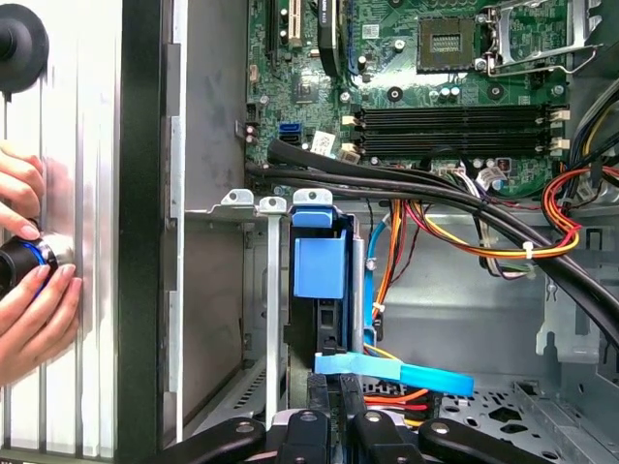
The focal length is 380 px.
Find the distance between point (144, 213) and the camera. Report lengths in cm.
16 cm.

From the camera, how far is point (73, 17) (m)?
0.36 m.

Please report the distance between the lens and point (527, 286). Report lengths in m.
0.30 m.

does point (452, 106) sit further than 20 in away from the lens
No.

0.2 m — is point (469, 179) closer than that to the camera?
No.

